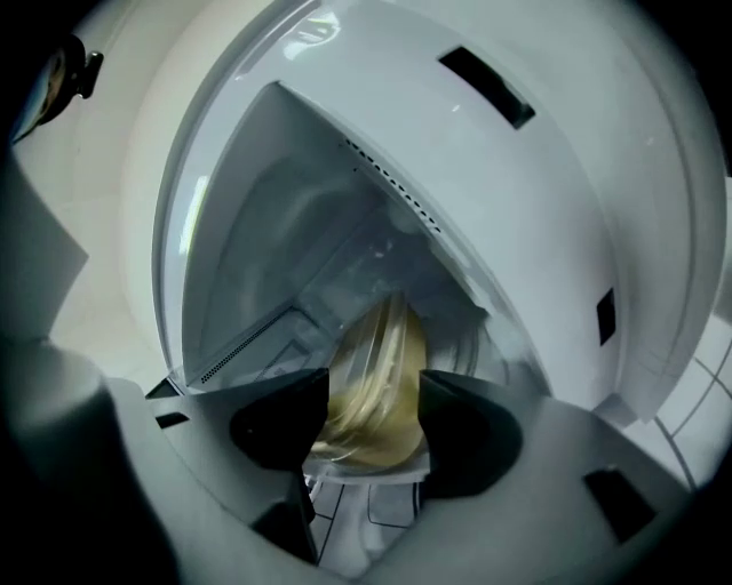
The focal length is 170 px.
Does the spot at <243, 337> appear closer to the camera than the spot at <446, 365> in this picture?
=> no
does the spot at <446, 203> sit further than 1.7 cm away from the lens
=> yes
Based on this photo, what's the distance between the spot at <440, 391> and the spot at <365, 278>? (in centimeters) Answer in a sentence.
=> The segment joining the spot at <440, 391> and the spot at <365, 278> has a length of 27.7 cm.
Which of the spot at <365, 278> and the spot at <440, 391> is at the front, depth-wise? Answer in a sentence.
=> Checking the spot at <365, 278> against the spot at <440, 391>, the one with less depth is the spot at <440, 391>.
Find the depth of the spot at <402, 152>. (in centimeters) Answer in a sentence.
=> The camera's distance to the spot at <402, 152> comes out to 2.9 cm.
